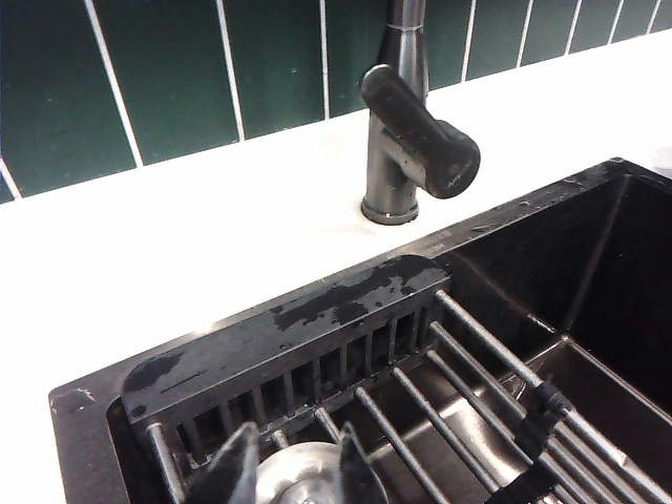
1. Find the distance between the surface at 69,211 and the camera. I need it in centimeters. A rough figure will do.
32 centimeters
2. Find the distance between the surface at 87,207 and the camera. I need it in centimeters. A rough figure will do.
32 centimeters
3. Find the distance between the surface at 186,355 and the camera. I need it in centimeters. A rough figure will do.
27 centimeters
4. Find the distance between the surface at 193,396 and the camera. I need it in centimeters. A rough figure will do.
25 centimeters
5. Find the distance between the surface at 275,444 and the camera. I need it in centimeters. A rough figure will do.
31 centimeters
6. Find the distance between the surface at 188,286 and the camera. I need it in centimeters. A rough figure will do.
33 centimeters
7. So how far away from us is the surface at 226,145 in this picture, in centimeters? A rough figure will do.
37 centimeters
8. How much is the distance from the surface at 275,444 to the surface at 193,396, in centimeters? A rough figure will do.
8 centimeters
